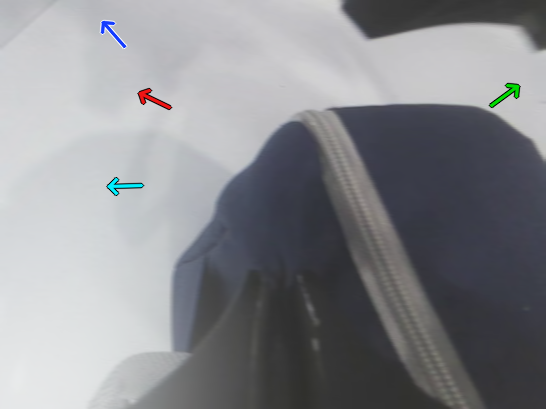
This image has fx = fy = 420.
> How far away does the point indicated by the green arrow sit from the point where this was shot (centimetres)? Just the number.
39.2
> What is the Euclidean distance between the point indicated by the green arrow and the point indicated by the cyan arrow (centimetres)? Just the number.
37.4
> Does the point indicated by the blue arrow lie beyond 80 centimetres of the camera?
Nope
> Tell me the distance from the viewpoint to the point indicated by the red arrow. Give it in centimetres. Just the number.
37.2
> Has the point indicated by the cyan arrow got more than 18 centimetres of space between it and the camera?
Yep
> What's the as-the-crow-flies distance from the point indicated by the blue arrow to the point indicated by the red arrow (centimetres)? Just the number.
8.3
